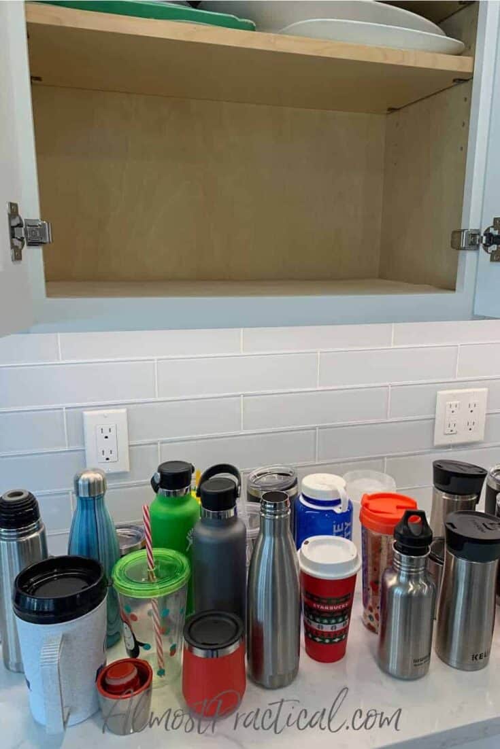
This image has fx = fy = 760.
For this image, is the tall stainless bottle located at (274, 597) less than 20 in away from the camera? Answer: no
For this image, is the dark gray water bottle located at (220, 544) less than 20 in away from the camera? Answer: no
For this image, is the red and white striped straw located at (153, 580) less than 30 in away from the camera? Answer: no
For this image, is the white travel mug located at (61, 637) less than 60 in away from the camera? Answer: yes
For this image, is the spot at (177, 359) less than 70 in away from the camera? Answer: yes
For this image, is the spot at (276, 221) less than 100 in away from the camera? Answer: yes
